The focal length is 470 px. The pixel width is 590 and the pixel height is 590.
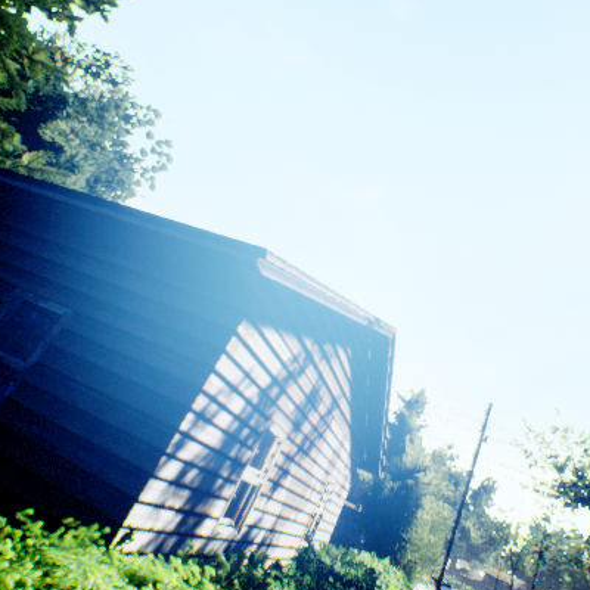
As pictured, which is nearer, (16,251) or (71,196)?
(71,196)

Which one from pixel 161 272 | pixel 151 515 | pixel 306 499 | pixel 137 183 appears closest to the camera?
pixel 151 515

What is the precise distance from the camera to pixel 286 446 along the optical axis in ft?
26.7

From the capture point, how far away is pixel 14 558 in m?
3.07

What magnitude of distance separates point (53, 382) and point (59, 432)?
24.3 inches

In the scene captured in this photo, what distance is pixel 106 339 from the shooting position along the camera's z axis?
19.3 feet

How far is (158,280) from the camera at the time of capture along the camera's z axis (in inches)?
241

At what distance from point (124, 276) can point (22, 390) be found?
1.65m

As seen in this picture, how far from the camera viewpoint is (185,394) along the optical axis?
208 inches

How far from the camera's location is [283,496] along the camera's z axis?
8.79 m

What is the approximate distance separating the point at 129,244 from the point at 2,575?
14.2 ft

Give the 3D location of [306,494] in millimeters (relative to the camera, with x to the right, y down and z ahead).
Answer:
(298, 4119, 10062)

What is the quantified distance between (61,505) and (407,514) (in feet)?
48.4

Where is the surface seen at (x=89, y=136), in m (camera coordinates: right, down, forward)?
(-12.84, -10.14, 31.40)

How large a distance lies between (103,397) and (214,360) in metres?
1.25

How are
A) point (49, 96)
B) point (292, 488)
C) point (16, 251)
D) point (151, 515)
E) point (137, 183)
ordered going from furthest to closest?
1. point (137, 183)
2. point (49, 96)
3. point (292, 488)
4. point (16, 251)
5. point (151, 515)

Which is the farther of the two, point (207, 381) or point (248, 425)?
point (248, 425)

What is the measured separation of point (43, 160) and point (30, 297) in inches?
98.0

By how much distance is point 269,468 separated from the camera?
7694 millimetres

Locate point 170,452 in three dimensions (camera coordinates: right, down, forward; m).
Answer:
(-1.22, 1.58, 5.09)

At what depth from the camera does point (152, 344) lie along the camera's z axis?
5.69 metres

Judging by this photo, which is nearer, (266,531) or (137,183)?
(266,531)

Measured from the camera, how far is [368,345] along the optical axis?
1104cm
